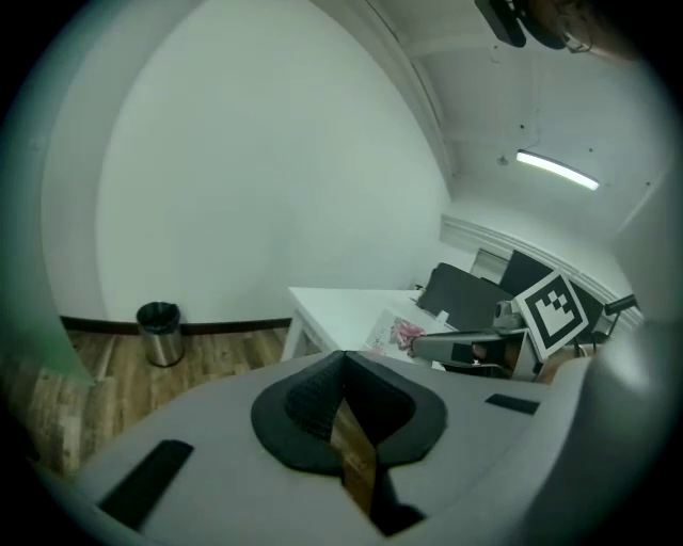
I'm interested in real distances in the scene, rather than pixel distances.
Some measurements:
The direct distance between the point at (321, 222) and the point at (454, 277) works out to 3.1 feet.
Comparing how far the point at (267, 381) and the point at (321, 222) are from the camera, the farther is the point at (321, 222).
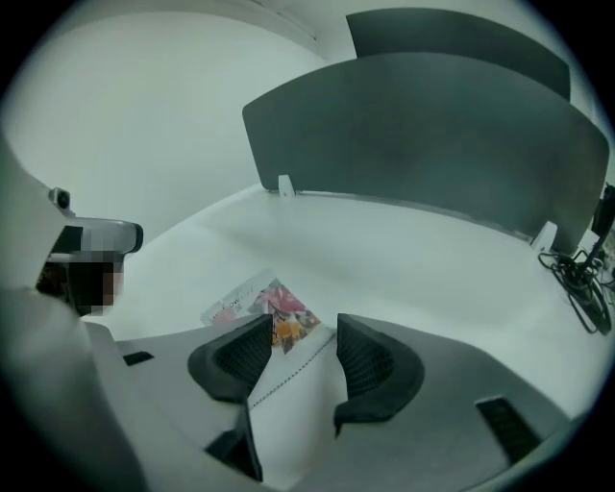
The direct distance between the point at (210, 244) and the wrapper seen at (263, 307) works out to 0.6 feet.
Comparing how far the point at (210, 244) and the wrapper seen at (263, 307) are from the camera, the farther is the point at (210, 244).
